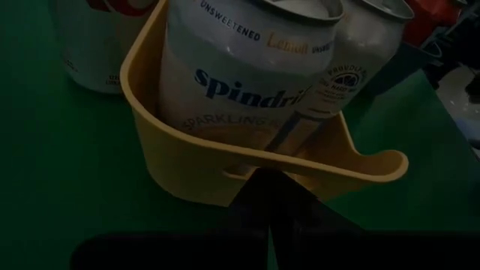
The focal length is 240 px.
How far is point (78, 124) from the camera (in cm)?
16.4
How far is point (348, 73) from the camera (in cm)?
11.8
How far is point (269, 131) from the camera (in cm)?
11.8
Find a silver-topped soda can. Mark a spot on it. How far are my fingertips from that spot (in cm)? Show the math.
Where the fingertips would meet: pixel (264, 180), depth ~ 11.0 cm
Silver-topped soda can: pixel (249, 47), depth ~ 8.4 cm
Forward = object depth - fingertip depth = 8.4 - 11.0 = -2.6 cm
Right of the fingertips ~ -0.8 cm
Down from the fingertips ~ -5.0 cm
Straight-line distance = sqrt(forward**2 + right**2 + down**2) = sqrt((-2.6)**2 + (-0.8)**2 + (-5.0)**2) = 5.7 cm
